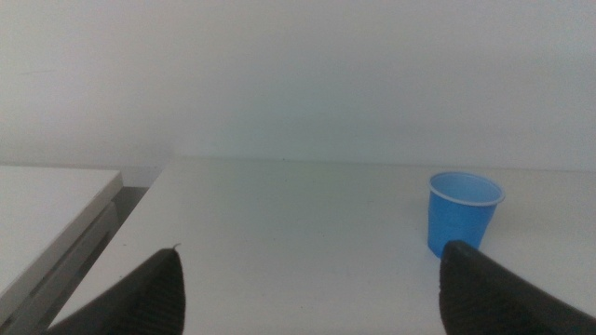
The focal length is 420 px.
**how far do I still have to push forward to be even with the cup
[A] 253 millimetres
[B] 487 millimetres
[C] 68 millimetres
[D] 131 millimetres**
[A] 253 millimetres

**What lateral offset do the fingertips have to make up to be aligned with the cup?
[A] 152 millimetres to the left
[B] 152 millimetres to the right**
[B] 152 millimetres to the right

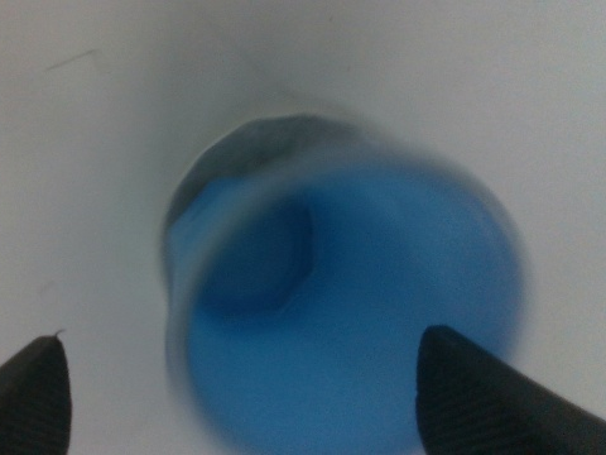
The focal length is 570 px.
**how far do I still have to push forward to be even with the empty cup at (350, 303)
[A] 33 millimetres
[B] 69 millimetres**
[B] 69 millimetres

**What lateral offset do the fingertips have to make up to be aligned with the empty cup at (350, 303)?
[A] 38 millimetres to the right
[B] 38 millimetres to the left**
[A] 38 millimetres to the right

